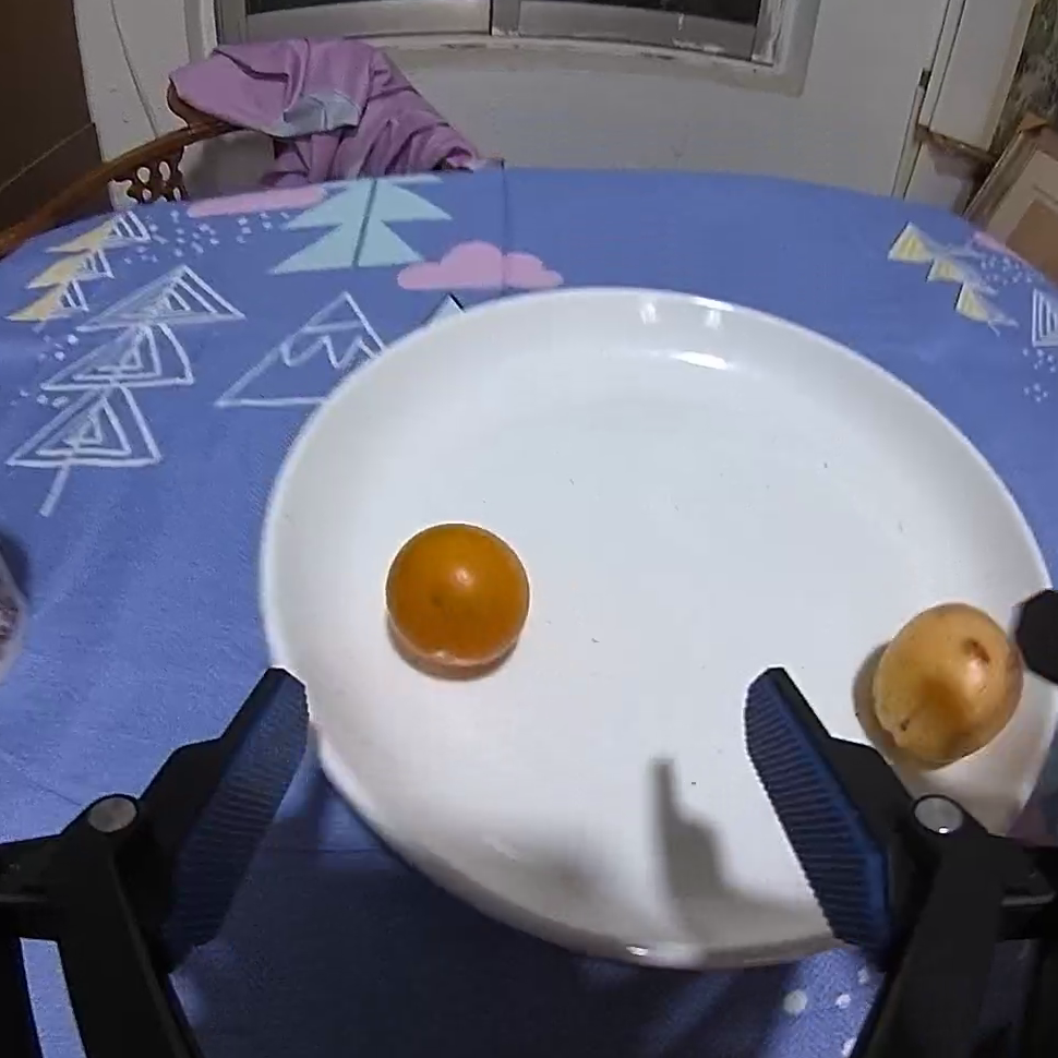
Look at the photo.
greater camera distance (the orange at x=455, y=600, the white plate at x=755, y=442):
white plate
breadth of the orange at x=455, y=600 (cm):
4
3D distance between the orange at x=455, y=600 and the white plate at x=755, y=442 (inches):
6
